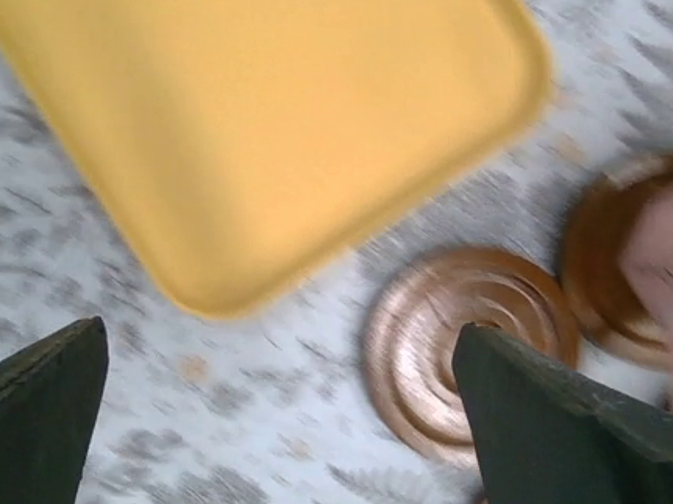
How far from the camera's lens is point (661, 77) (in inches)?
14.00

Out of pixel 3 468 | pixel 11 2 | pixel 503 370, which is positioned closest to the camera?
pixel 3 468

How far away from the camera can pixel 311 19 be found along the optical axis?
32.6cm

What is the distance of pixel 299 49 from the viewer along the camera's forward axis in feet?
1.069

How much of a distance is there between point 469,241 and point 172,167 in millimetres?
152

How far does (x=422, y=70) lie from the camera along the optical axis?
1.098ft

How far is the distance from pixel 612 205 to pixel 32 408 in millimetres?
307

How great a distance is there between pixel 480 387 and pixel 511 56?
9.68 inches

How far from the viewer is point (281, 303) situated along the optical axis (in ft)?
1.088

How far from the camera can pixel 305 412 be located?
1.099 feet

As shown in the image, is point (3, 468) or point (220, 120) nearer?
point (3, 468)

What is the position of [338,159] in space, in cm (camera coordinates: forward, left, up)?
(33.0, 0.0, 4.5)

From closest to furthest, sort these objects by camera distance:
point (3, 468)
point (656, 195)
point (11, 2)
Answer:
1. point (3, 468)
2. point (11, 2)
3. point (656, 195)

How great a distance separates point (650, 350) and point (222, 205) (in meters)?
0.228

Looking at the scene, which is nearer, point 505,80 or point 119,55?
point 119,55

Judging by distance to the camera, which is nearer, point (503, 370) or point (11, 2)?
point (503, 370)

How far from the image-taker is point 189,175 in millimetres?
319

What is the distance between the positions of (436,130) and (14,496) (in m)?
0.276

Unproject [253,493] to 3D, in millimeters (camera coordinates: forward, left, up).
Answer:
(333, 42, -121)

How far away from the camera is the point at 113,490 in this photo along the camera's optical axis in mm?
323

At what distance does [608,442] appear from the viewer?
0.084 meters

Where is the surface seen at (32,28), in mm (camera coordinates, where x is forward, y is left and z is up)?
(308, 144, 106)
